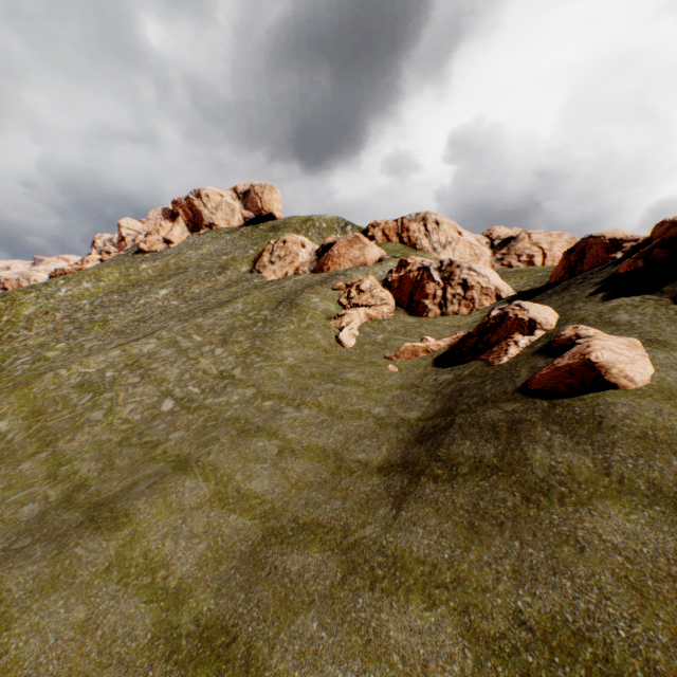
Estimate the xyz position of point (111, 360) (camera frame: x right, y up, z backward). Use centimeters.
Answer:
(-1767, -169, -2636)

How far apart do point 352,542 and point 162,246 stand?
8381 centimetres

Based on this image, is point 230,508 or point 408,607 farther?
point 230,508

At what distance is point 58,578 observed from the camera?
30.5 ft

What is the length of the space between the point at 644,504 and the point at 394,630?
5.80m

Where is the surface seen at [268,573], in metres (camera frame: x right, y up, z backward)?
(-1.76, -5.87, -8.45)

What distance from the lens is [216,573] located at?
8969mm

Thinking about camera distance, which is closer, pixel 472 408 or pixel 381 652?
pixel 381 652

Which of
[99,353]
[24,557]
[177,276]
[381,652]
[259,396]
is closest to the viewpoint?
[381,652]

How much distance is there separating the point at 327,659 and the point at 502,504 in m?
4.97

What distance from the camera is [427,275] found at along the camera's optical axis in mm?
33500

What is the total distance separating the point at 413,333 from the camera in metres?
27.6

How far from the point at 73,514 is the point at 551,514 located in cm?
1530

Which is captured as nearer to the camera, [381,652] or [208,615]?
[381,652]

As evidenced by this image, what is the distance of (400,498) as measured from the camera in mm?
9555

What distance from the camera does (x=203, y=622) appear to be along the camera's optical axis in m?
7.73

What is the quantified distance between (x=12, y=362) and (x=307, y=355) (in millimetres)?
31887

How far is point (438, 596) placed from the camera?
272 inches

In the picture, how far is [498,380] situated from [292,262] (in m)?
40.1

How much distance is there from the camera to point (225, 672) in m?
6.60

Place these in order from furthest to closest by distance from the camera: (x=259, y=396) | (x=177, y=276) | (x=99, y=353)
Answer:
1. (x=177, y=276)
2. (x=99, y=353)
3. (x=259, y=396)

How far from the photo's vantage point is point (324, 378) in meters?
21.2

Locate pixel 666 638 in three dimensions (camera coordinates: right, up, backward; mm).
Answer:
(5231, -4776, -5391)
